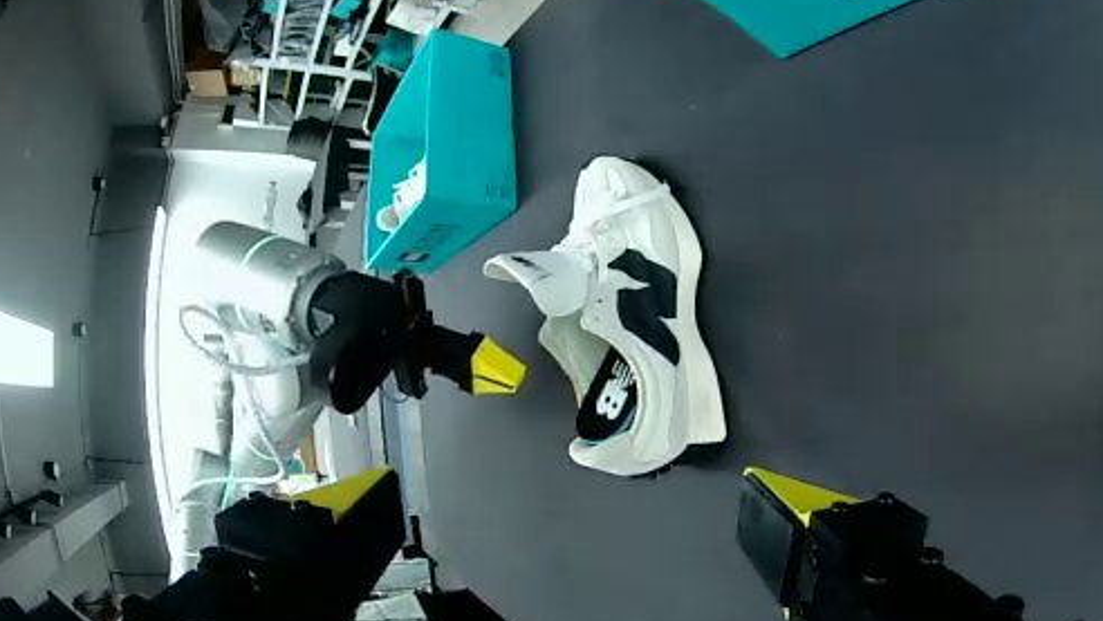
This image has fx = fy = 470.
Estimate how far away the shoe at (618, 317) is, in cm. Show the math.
True span: about 13.6 cm
Edge pixels: (548, 350), (697, 281)
Apparent span = sqrt((697 - 548)^2 + (350 - 281)^2) = 164 px
Distance from the camera = focal length * true span / apparent span = 470 * 13.6 / 164 = 39.0 cm
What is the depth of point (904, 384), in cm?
25.0
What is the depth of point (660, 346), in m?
0.36
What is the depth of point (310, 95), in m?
4.01
